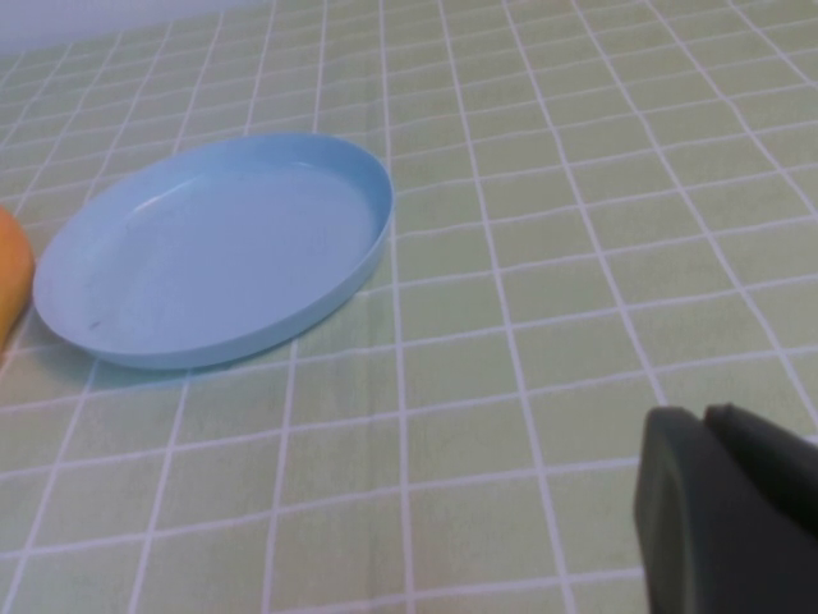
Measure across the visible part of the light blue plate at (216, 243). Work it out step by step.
Physical size ≈ 18.0 cm
Opposite edges: (38, 313), (393, 195)
Apparent size = √((393 - 38)² + (313 - 195)²) = 374 px
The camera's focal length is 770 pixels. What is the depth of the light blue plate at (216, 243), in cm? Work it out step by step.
Depth = focal length · physical size / apparent size = 770 · 18.0 / 374 = 37.1 cm
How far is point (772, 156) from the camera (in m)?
0.400
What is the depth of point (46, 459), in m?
0.309
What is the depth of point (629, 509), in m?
0.260
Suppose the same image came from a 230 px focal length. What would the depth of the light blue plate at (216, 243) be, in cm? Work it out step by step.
Depth = focal length · physical size / apparent size = 230 · 18.0 / 374 = 11.1 cm
